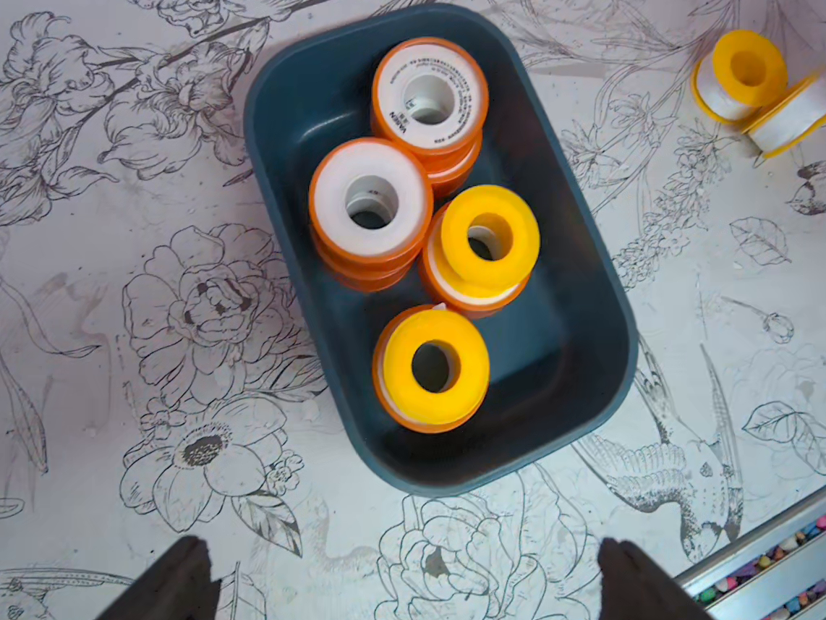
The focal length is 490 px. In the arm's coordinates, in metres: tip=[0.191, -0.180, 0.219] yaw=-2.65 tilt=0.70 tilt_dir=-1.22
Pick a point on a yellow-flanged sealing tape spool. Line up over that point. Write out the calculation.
Yellow-flanged sealing tape spool: at (816, 102)
Going straight down, the gripper lands at: (376, 472)
Error right in the image ≈ 0.280 m
Error up in the image ≈ 0.206 m
Image right, in the arm's axes = (cos(yaw), sin(yaw)) = (cos(-2.65), sin(-2.65)) = (-0.882, -0.472)
Image up, in the arm's axes = (-sin(yaw), cos(yaw)) = (0.472, -0.882)
Move = error right * image right + error up * image up = 0.280 * (-0.882, -0.472) + 0.206 * (0.472, -0.882) = (-0.150, -0.314) m
Goal = tip + move = (0.191, -0.180) + (-0.150, -0.314) = (0.041, -0.494) m
Length of the move = sqrt((-0.150)^2 + (-0.314)^2) = 0.348 m
Lined up before moving (within 0.02 m)? 0.348 >= 0.02, so no
